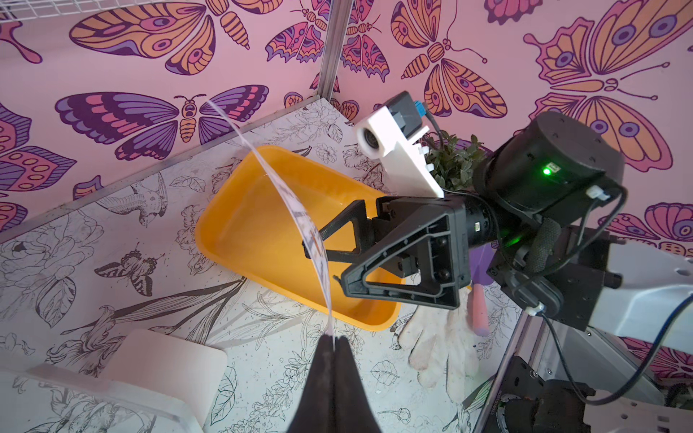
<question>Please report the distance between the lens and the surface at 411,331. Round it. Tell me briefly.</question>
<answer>I'd say 45 cm.</answer>
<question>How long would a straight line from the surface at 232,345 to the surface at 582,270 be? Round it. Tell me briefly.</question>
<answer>43 cm or so.</answer>
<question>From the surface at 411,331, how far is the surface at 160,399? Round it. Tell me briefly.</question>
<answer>It's about 39 cm.</answer>
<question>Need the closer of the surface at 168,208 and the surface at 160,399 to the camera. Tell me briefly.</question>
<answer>the surface at 160,399</answer>
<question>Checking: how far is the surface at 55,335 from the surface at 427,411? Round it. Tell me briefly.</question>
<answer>Around 57 cm.</answer>
